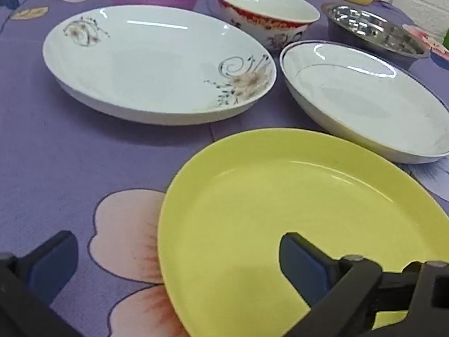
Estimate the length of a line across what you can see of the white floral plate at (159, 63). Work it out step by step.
Actual size ≈ 17.2 cm
Edge pixels: (42, 52), (276, 78)
Size in pixels = √((276 - 42)² + (78 - 52)²) = 235 px
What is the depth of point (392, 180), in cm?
22.7
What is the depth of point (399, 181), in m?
0.224
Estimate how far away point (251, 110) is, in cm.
29.2
